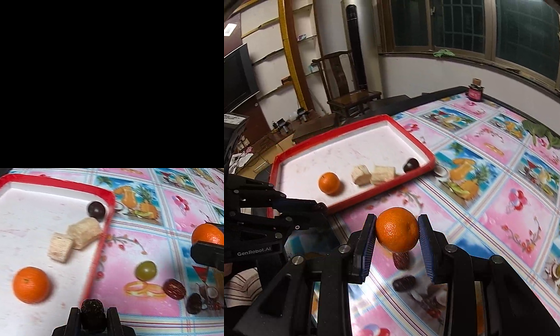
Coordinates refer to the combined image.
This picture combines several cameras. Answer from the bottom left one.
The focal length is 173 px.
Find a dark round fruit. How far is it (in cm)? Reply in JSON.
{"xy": [96, 209], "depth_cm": 22.9}
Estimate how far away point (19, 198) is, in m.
0.259
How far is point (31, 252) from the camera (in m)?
0.202
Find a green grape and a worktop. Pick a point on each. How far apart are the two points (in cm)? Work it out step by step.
Green grape: pixel (146, 269), depth ≈ 19.3 cm
Worktop: pixel (185, 218), depth ≈ 28.6 cm
Gap in the image plane ≈ 15.0 cm
Depth gap = 28.6 − 19.3 = 9.3 cm
Distance = √(gap in the image plane² + depth gap²) = √(15.0² + 9.3²) = 17.6 cm
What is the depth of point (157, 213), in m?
0.281
